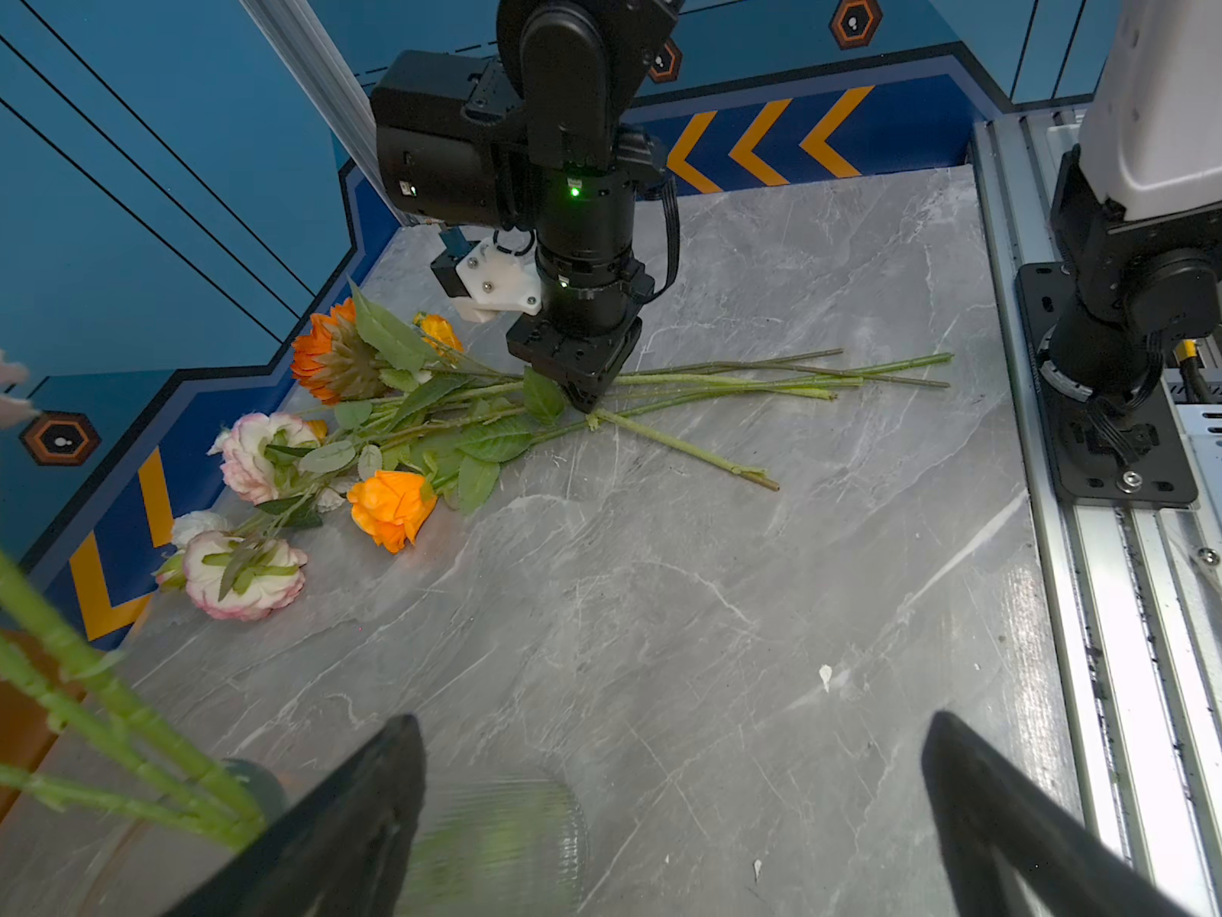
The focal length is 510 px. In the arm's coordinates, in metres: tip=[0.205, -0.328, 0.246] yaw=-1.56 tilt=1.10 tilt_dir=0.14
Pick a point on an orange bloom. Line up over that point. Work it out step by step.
Orange bloom: pixel (390, 507)
Spot straight below the gripper: (775, 805)
Gap right in the image ≈ -0.274 m
Gap up in the image ≈ 0.188 m
Image right, in the arm's axes = (cos(yaw), sin(yaw)) = (cos(-1.56), sin(-1.56)) = (0.011, -1.000)
Image up, in the arm's axes = (-sin(yaw), cos(yaw)) = (1.000, 0.011)
Move = gap right × image right + gap up × image up = -0.274 × (0.011, -1.000) + 0.188 × (1.000, 0.011) = (0.185, 0.276) m
Goal = tip + move = (0.205, -0.328) + (0.185, 0.276) = (0.390, -0.052) m
Distance to move = √(0.185² + 0.276²) = 0.332 m
Lined up before moving (within 0.02 m)? 0.332 ≥ 0.02, so no
